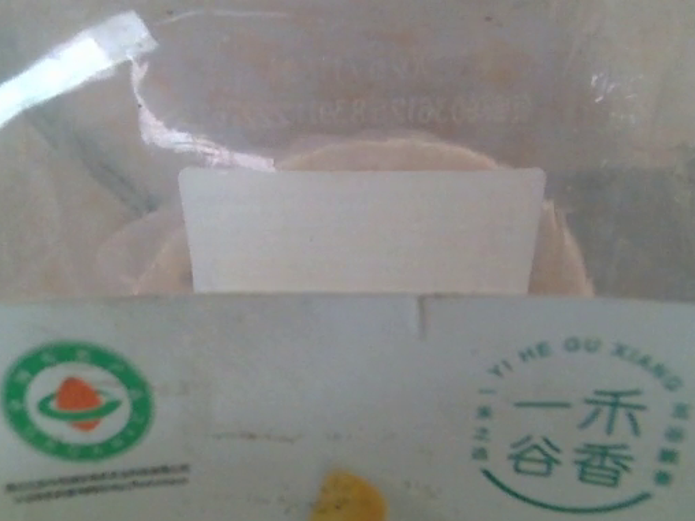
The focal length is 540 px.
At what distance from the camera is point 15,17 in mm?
129

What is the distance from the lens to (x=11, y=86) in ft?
0.42

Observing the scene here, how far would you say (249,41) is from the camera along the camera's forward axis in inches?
5.35

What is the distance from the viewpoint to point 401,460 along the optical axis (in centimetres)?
4.1

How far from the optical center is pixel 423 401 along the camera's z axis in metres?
0.04

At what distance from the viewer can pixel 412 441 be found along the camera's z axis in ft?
0.13

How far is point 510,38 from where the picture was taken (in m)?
0.14

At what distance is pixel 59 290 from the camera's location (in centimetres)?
11.8

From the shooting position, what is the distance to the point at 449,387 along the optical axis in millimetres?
40
